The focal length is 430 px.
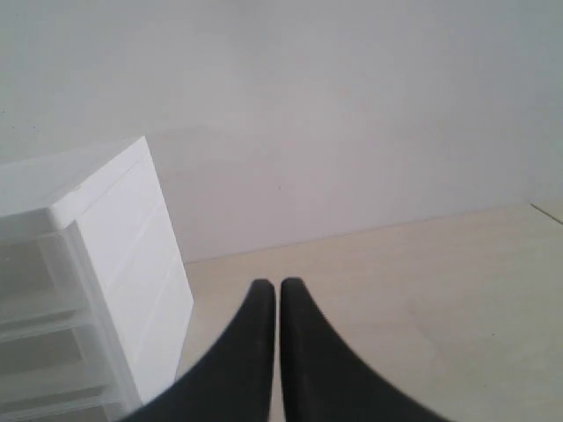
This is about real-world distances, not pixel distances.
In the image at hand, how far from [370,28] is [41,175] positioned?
1.459 feet

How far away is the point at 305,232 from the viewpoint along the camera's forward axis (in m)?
0.707

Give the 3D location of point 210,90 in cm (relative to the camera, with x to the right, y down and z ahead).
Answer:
(-9.9, -14.7, 61.7)

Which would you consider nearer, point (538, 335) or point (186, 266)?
point (538, 335)

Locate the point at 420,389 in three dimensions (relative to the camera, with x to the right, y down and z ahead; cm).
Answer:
(12.3, 17.2, 38.4)

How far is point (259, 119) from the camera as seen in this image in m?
0.635

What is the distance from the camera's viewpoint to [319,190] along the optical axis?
68.1 cm

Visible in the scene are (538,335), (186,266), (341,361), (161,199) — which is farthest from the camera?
(186,266)

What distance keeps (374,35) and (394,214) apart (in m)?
0.277

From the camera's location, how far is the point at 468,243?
2.034 ft

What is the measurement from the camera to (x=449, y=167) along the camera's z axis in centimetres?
67.5

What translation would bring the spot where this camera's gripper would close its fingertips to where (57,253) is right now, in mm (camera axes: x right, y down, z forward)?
(-152, 9, 179)

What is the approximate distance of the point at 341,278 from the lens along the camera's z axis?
23.20 inches

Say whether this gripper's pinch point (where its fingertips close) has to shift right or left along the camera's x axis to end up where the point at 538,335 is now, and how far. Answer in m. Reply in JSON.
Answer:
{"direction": "right", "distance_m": 0.249}

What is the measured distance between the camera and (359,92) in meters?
0.626

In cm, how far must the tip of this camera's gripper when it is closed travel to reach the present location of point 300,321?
2.9

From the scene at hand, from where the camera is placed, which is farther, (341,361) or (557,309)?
(557,309)

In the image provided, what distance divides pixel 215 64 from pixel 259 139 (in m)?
0.121

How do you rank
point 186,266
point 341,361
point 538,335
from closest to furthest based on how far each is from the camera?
point 341,361
point 538,335
point 186,266

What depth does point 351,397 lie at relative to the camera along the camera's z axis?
65 millimetres

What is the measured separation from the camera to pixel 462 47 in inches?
23.95

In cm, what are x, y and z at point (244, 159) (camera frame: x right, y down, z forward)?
(-5.4, -5.1, 65.7)

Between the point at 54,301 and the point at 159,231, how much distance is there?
0.635ft

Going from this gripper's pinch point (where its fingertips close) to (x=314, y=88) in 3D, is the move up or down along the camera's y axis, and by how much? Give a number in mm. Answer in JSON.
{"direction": "up", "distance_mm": 182}

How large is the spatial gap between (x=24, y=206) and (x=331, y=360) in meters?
0.283

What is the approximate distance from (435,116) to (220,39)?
0.329 meters
